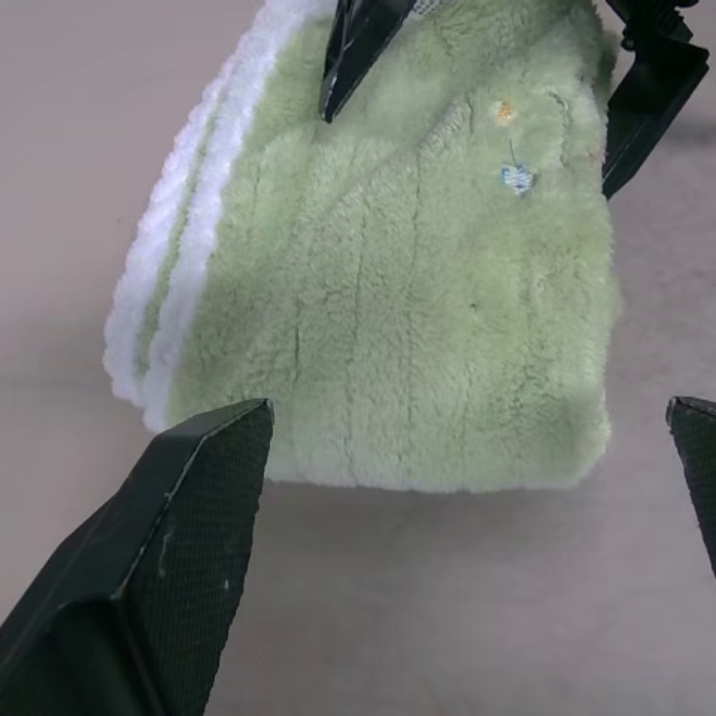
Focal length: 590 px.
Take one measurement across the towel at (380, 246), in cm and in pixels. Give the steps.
Actual size ≈ 12.1 cm
Endpoints: (133, 246), (610, 246)
Size in the image = 610 - 133 = 477 px
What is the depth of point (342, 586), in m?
0.140
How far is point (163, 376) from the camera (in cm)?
13.9
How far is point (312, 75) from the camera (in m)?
0.160
